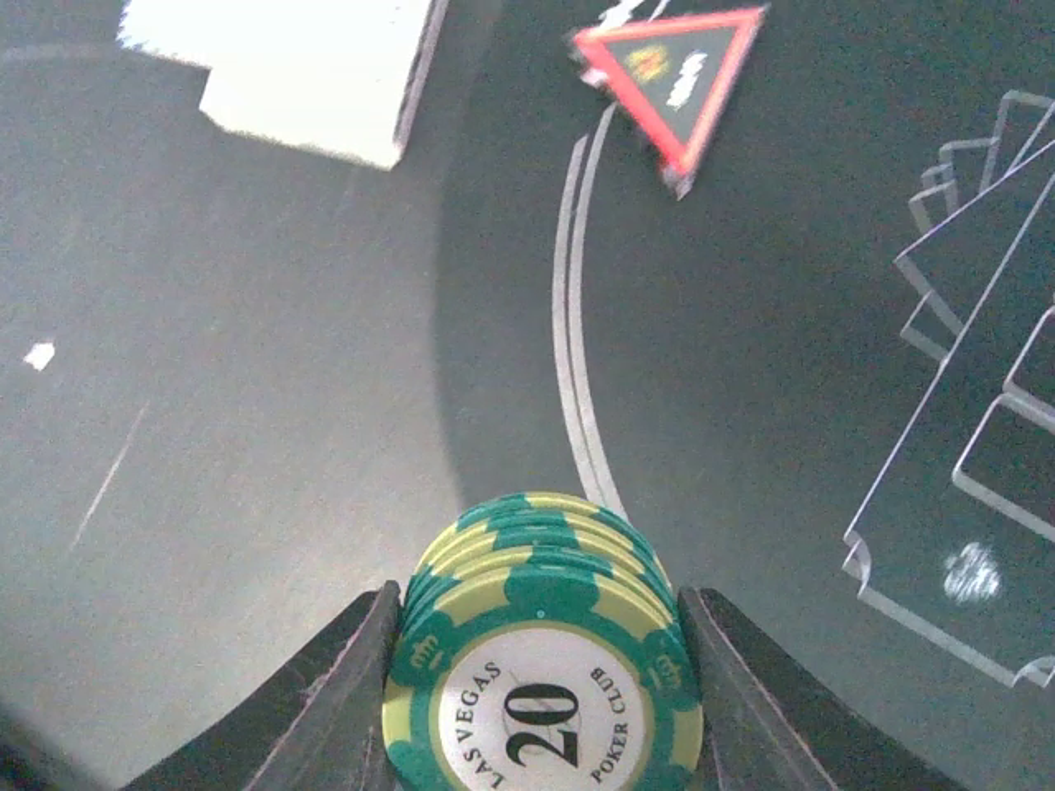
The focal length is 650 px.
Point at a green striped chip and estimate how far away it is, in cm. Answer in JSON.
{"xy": [536, 676], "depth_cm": 7.8}
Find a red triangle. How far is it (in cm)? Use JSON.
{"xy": [683, 155], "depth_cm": 21.6}
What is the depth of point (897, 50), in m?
0.225
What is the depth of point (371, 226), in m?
0.233
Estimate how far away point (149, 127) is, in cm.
23.8
